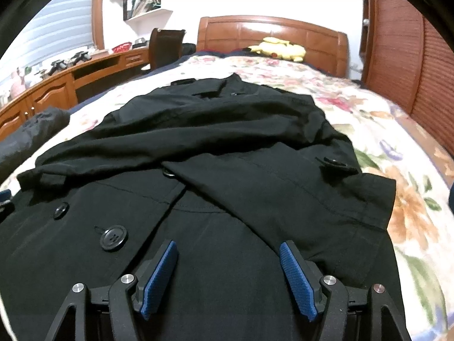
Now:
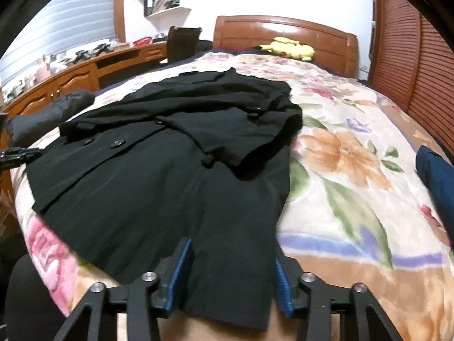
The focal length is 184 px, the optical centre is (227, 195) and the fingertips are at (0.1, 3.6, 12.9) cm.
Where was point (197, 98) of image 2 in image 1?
[224, 129]
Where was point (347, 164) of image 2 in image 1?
[411, 222]
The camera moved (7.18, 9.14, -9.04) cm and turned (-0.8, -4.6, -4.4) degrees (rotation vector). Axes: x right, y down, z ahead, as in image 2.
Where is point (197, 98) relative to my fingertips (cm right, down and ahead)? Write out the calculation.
Match in image 1: (224, 129)
Lens distortion: too large to triangulate
Depth ≈ 28.7 cm
Right of the camera ≈ -5.4 cm
Down from the camera ≈ -16.8 cm
From the fingertips = (right, down, depth) − fingertips = (-5.4, -16.8, 28.7) − (0.1, 3.6, 12.9) = (-5.5, -20.4, 15.8) cm
If I closed now, would that point be between the fingertips? no
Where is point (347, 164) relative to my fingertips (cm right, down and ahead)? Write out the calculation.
Match in image 1: (411, 222)
Lens distortion: too large to triangulate
Depth ≈ 21.1 cm
Right of the camera ≈ 16.3 cm
Down from the camera ≈ -4.2 cm
From the fingertips = (right, down, depth) − fingertips = (16.3, -4.2, 21.1) − (0.1, 3.6, 12.9) = (16.2, -7.8, 8.2) cm
If I closed now, would that point be between the fingertips? no
